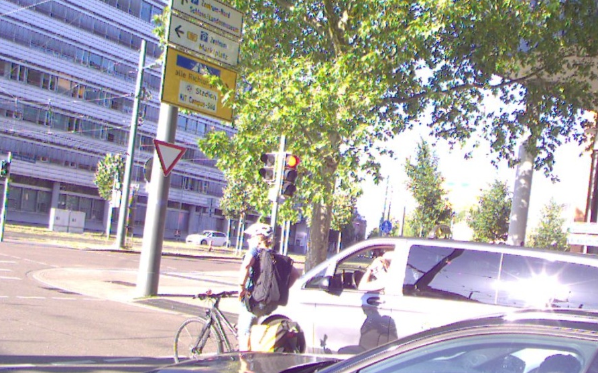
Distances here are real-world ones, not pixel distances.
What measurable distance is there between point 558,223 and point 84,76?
47.1 m

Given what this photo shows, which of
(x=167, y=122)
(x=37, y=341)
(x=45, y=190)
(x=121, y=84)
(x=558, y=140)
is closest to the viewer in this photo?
(x=37, y=341)

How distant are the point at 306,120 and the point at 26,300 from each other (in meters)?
7.30

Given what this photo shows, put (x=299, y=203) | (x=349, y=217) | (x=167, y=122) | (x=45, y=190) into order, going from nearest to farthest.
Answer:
(x=299, y=203)
(x=349, y=217)
(x=45, y=190)
(x=167, y=122)

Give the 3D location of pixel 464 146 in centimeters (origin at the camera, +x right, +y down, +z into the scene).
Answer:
(450, -104, 1773)

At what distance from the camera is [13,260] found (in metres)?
21.4

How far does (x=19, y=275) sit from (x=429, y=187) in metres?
24.4

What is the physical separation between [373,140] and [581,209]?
26563 millimetres

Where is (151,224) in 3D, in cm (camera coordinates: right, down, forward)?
(-1645, 424, 7659)

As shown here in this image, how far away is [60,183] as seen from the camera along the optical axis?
6848 cm

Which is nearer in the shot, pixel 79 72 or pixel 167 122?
pixel 79 72

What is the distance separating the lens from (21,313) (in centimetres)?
1079

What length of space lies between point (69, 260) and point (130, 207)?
8937mm

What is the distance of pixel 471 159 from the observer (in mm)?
17524

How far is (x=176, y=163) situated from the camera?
604 inches

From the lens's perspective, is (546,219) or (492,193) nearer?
(492,193)

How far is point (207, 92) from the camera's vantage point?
623 inches

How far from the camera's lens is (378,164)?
15940 mm

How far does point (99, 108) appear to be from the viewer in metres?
70.3

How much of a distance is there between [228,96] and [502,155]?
25.7 feet

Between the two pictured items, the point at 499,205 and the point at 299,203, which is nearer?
the point at 299,203

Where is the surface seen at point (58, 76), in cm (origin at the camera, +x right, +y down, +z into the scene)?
(-2257, -980, 6695)

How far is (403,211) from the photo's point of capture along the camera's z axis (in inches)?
2197
